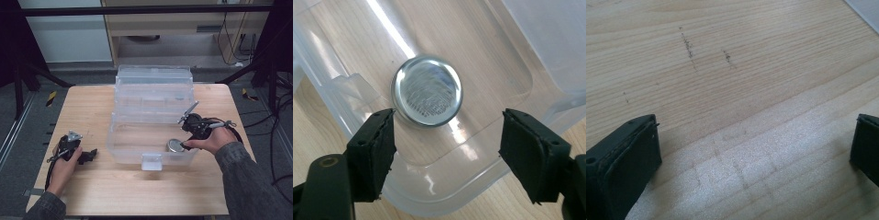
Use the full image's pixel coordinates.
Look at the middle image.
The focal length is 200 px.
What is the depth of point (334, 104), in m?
0.114
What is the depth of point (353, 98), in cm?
20.9
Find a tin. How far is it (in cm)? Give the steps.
Position in the image: (428, 92)
Endpoints: (426, 55), (426, 126)
Size in the image = 126 - 55 = 71 px
Physical size ~ 7.2 cm
Depth = focal length * physical size / size in the image = 200 * 7.2 / 71 = 20.3 cm
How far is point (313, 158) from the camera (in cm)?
20.1
